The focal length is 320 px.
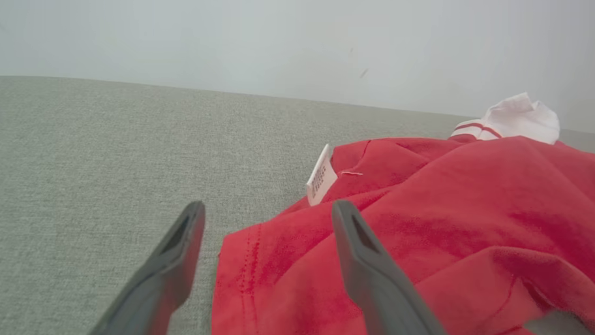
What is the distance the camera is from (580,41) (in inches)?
24.36

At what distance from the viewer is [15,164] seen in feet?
0.648

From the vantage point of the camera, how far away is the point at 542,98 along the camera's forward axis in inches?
26.25

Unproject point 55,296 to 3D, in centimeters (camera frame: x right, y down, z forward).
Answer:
(-11.7, 6.1, 13.2)

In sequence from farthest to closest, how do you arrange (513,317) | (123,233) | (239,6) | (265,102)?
(239,6), (265,102), (123,233), (513,317)

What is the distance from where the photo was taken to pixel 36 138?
0.227 m

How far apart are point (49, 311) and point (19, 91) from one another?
0.930 ft

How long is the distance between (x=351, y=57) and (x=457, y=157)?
386 millimetres

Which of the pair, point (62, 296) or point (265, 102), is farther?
point (265, 102)

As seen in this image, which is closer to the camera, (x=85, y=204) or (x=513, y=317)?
(x=513, y=317)

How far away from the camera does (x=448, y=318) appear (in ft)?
0.431

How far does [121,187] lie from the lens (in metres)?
0.198

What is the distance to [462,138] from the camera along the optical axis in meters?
0.287

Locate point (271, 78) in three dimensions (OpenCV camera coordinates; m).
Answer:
(-0.046, -0.155, 0.560)

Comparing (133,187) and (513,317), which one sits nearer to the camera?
(513,317)

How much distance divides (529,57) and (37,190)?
76.3 cm

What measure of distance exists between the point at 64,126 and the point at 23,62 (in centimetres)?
35.7

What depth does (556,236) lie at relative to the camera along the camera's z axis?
20.0 centimetres

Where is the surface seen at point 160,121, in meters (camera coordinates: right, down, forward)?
(-0.125, -0.043, 0.281)

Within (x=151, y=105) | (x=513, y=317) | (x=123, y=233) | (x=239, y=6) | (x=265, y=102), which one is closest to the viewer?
(x=513, y=317)

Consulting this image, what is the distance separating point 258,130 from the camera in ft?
0.972

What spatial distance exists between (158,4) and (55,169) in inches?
14.55

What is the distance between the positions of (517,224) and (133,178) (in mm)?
252
